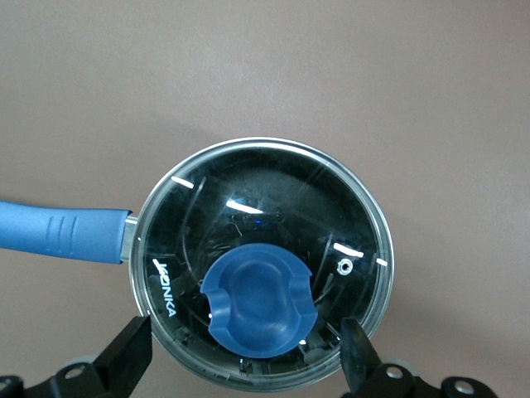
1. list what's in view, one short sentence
A blue-handled pan, its glass lid with a blue knob, and two black gripper fingers on a plain surface.
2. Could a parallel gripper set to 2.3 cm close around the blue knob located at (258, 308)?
No
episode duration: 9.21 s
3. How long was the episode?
9.21 s
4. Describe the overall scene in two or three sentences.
A small pan with a blue handle sits on a plain beige-grey surface, covered by a clear lid with a blue knob. The handle points to the left of the frame. Black gripper fingers show at the bottom edge, on either side of the pan.
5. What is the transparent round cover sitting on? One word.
Pan
